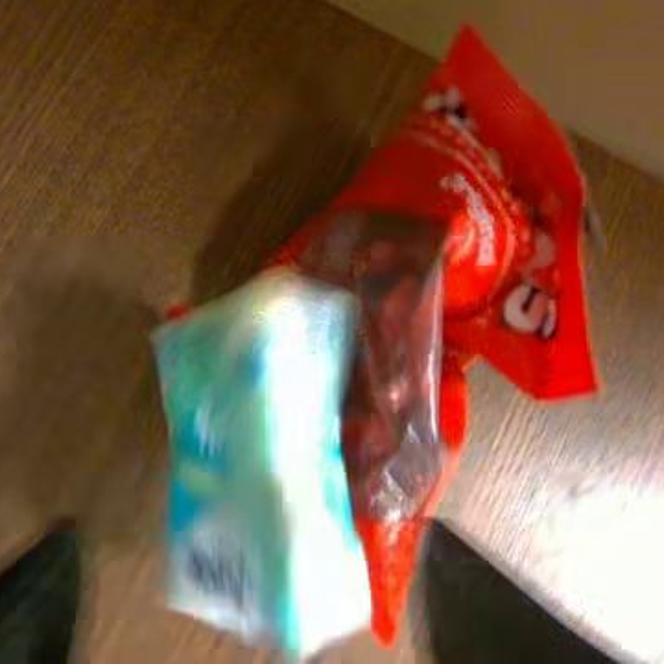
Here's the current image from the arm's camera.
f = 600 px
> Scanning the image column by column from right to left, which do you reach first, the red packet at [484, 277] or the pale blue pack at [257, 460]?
The red packet.
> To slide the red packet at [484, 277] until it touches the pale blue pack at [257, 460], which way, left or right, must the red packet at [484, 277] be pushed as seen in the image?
Left.
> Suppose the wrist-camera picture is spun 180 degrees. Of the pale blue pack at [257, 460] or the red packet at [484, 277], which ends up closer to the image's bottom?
The red packet.
